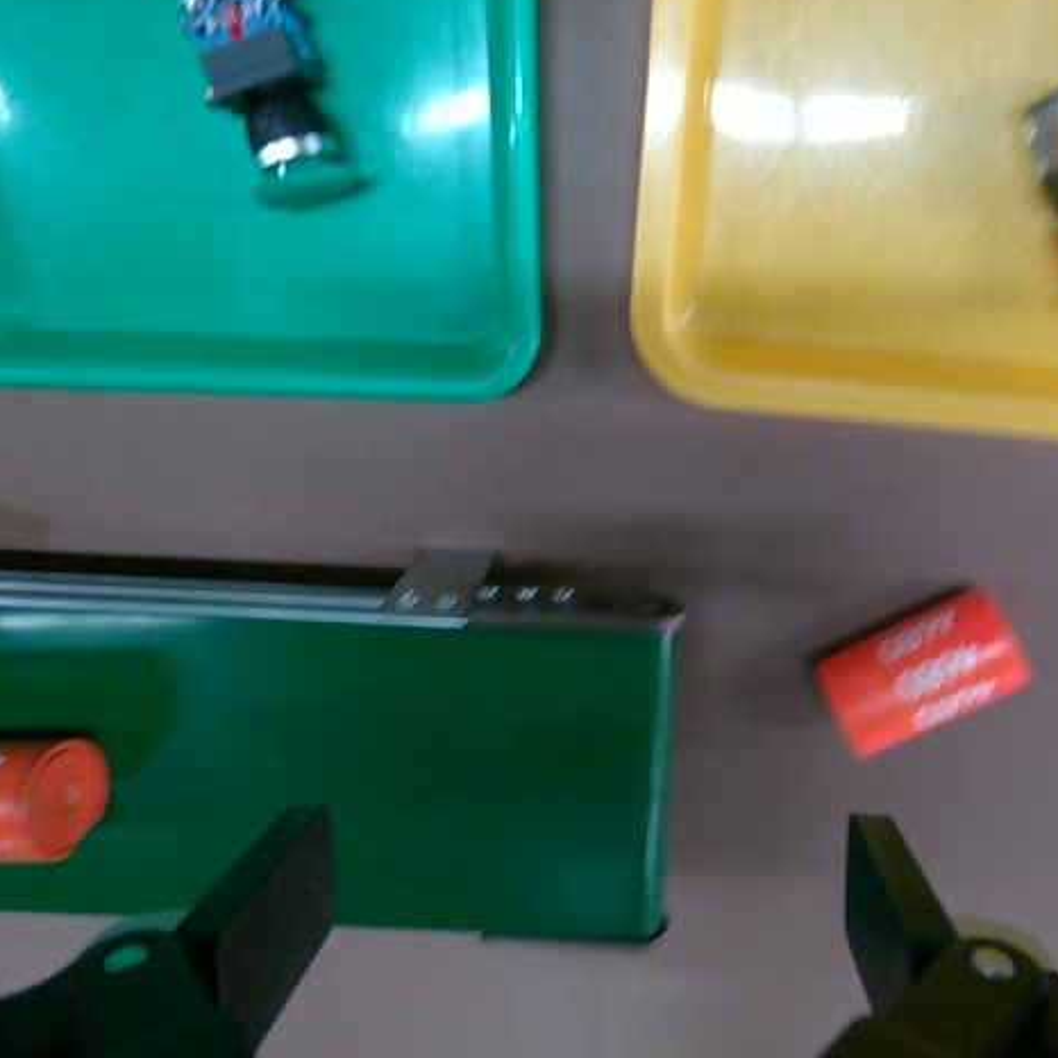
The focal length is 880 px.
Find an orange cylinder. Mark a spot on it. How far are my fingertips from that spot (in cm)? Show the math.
Where the fingertips would meet: at (597, 837), depth ≈ 16.4 cm
Orange cylinder: at (17, 798), depth ≈ 32.2 cm
Forward = object depth - fingertip depth = 32.2 - 16.4 = 15.8 cm
Right of the fingertips ≈ -22.5 cm
Down from the fingertips ≈ 4.4 cm
Distance = √(forward² + right² + down²) = √(15.8² + (-22.5)² + 4.4²) = 27.8 cm
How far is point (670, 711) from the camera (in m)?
0.351
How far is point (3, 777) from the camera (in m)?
0.324
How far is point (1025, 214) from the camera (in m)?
0.341
